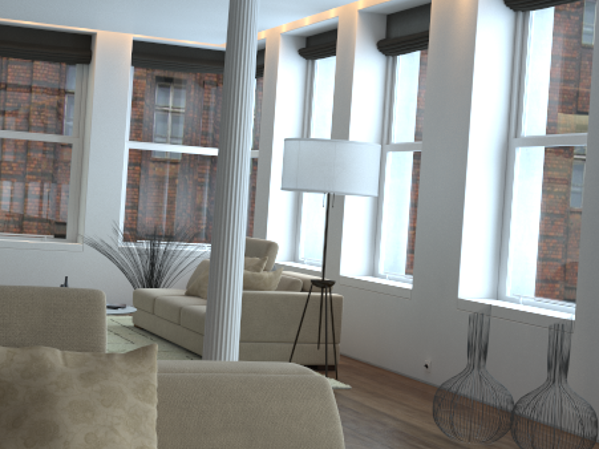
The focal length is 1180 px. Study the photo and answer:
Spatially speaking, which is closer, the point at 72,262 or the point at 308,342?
the point at 308,342

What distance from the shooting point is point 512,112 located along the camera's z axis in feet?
28.0

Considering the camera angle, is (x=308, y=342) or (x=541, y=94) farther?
(x=308, y=342)

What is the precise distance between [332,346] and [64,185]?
511 centimetres

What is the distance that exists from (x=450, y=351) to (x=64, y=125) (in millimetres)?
6247

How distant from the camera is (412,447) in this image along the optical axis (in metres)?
6.36

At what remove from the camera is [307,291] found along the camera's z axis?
9.23m

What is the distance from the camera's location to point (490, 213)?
853 centimetres

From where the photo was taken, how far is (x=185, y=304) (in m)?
9.72

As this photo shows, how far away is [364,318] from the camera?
9.83 m

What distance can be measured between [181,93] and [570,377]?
24.6 ft

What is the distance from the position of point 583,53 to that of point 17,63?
23.3 ft

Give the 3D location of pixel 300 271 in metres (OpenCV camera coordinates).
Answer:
(0.01, 0.45, 11.15)

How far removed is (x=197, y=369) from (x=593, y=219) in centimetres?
383

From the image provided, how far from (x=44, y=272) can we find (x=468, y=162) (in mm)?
5905

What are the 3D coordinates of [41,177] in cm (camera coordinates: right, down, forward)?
(-285, -52, 1299)

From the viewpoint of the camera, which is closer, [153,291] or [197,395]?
[197,395]

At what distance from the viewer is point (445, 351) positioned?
8.57 m

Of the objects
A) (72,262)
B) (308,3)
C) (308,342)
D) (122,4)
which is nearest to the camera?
(308,342)

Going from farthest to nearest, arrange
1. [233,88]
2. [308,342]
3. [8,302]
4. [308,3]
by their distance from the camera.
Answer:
[308,3]
[308,342]
[233,88]
[8,302]

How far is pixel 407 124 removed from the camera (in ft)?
33.2

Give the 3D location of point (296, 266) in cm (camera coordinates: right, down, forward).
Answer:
(-3, 40, 1132)

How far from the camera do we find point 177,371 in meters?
3.84
